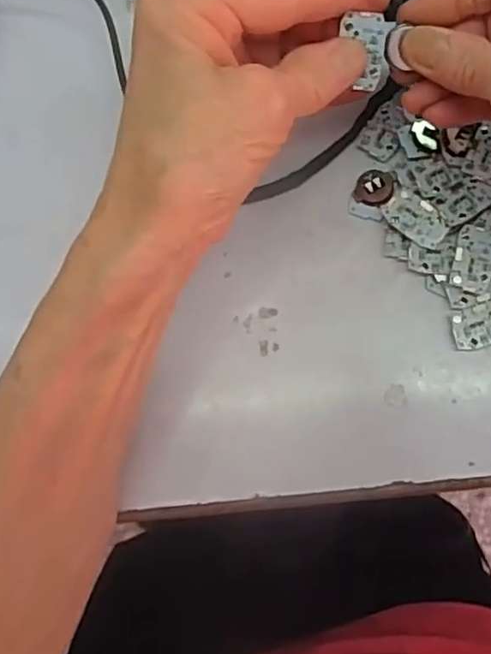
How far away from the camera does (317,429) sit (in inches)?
10.93

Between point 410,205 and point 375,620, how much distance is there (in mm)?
305

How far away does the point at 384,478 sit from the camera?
26.9 centimetres

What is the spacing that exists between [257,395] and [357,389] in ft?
0.141

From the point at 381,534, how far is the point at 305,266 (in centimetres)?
29.5

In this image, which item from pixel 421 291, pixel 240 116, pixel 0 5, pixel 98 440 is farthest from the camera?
pixel 0 5

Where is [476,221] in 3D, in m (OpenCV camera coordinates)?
(0.106, -0.048, 0.266)

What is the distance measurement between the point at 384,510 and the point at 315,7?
0.402 metres

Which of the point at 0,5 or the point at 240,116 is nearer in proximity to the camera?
the point at 240,116

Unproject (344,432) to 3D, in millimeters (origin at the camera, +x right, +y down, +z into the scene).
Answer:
(45, 42, 275)

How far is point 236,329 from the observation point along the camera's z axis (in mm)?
287

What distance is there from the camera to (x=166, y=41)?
0.622ft

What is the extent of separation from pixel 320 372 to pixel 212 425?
0.049 m

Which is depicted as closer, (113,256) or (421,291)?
(113,256)

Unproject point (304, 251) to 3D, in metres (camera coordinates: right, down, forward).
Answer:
(0.029, -0.036, 0.288)

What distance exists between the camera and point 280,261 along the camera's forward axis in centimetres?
28.9

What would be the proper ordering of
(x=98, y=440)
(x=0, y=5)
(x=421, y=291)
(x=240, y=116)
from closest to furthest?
(x=240, y=116), (x=98, y=440), (x=421, y=291), (x=0, y=5)

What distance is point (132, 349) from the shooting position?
230mm

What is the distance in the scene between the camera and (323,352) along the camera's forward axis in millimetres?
282

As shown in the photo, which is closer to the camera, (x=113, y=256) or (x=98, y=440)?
(x=113, y=256)

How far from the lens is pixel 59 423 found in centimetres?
23.1

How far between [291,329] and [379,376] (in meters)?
0.044

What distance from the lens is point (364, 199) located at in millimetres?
282
